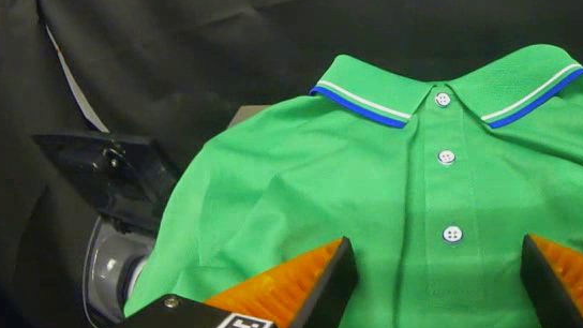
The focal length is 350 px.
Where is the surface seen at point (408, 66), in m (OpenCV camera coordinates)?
(0.255, -0.247, 0.718)

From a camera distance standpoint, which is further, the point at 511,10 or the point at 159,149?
the point at 159,149

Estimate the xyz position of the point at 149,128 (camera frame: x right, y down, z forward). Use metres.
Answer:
(-0.422, -0.089, 0.956)

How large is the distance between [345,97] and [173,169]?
36.57 inches

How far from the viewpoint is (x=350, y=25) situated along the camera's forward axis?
2.258ft

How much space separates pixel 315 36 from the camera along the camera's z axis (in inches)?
28.88

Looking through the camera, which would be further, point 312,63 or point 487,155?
point 312,63

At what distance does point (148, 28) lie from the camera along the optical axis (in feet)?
2.54

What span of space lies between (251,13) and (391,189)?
0.69 metres

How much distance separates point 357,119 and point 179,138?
32.94 inches

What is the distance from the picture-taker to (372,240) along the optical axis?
16.6cm

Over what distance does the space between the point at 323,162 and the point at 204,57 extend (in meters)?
0.71

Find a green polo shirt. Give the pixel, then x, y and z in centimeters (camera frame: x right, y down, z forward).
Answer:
(488, 182), at (9.9, 1.4, 16.0)

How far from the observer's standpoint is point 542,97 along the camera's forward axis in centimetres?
16.9

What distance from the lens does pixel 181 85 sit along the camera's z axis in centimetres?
87.9

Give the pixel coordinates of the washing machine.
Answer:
(113, 262)

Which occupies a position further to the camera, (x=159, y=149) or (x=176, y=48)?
(x=159, y=149)

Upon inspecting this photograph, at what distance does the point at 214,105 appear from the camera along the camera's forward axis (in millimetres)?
915

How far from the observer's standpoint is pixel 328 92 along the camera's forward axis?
0.793 feet
